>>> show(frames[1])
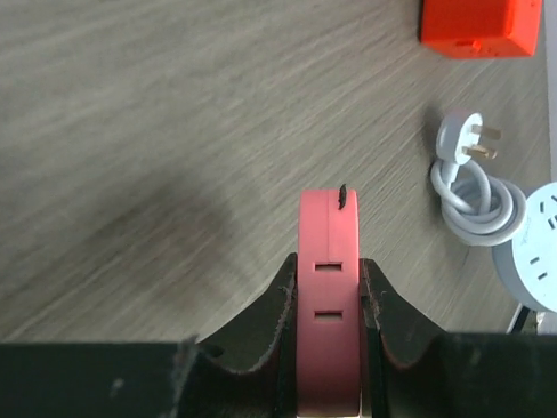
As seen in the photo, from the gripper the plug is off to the right.
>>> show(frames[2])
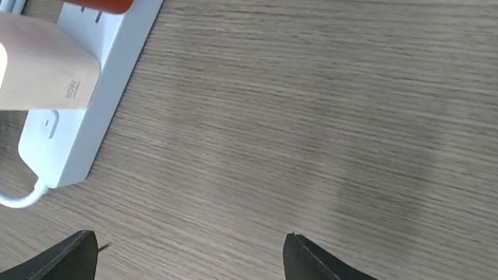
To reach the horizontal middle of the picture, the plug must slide right.
